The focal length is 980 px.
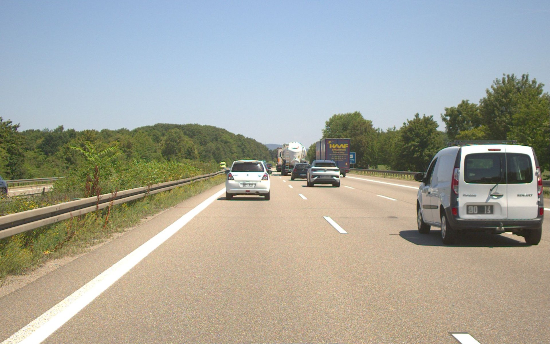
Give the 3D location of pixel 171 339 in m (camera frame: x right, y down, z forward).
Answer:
(-0.86, 1.44, 8.34)

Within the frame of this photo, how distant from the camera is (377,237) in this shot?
19.7m

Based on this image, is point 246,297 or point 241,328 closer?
point 241,328

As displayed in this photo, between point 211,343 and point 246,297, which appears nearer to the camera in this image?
point 211,343

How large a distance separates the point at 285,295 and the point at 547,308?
2.87 meters

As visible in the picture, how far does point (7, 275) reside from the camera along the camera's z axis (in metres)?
12.7

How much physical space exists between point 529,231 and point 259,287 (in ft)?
19.7

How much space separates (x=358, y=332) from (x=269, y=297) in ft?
7.58

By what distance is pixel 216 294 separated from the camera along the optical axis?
11188 mm

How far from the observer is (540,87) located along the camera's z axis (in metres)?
72.4

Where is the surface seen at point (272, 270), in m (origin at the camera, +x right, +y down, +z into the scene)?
(0.00, 1.41, 13.71)

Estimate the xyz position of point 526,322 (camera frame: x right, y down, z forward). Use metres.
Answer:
(2.43, 1.47, 9.41)

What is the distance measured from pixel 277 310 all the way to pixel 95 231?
31.7 ft

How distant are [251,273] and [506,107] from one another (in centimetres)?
6066

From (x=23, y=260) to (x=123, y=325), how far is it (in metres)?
4.34

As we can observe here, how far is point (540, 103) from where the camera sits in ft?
214

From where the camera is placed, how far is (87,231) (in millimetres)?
17684

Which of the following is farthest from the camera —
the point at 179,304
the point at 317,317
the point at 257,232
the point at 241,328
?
the point at 257,232

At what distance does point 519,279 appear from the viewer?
1278cm

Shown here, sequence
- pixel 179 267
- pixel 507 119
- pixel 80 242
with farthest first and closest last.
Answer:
1. pixel 507 119
2. pixel 80 242
3. pixel 179 267

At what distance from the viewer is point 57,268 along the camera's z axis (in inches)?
553

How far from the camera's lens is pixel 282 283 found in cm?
1215

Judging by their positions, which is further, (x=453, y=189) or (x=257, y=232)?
(x=257, y=232)
